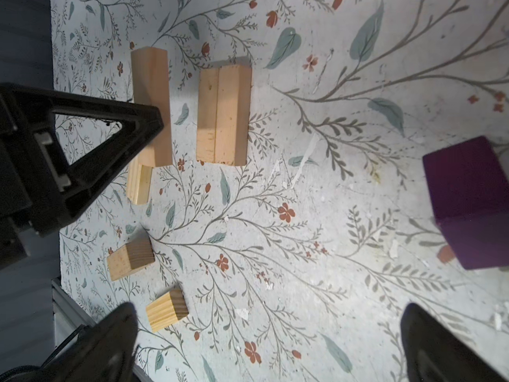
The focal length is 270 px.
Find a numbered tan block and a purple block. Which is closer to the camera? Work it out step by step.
Numbered tan block: at (132, 258), depth ≈ 30.3 cm
Purple block: at (476, 207), depth ≈ 10.9 cm
Compare the depths: 10.9 < 30.3
Answer: purple block
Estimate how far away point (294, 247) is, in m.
0.198
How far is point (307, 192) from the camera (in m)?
0.189
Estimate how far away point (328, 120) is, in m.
0.177
